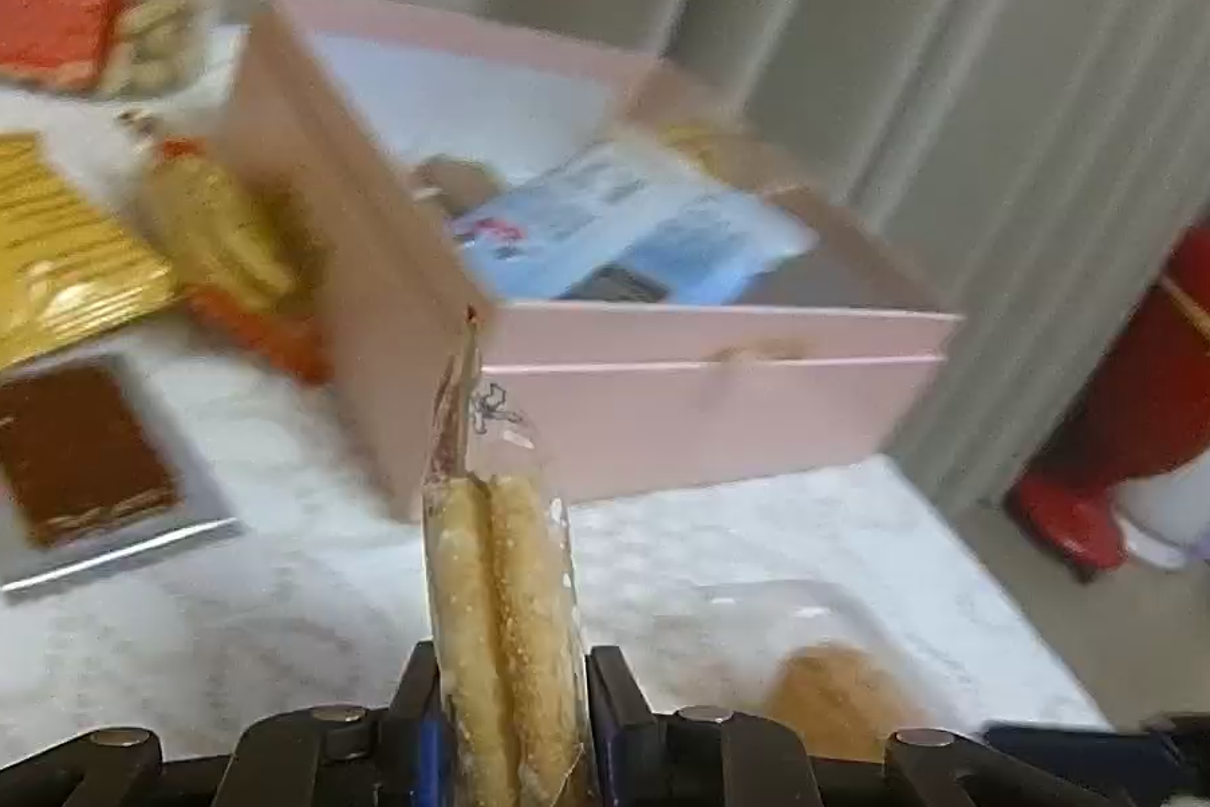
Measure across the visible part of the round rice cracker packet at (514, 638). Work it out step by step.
True size ≈ 1.8 cm
Edges: (436, 647), (579, 631)
Apparent size = √((579 - 436)² + (647 - 631)²) = 144 px
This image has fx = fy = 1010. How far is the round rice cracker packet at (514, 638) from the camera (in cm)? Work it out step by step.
Distance from the camera = focal length × true size / apparent size = 1010 × 1.8 / 144 = 12.6 cm
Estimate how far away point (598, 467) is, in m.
0.278
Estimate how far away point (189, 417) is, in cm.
25.8
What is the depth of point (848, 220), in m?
0.362
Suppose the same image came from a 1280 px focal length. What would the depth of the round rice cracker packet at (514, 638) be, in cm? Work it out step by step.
Distance from the camera = focal length × true size / apparent size = 1280 × 1.8 / 144 = 16.0 cm
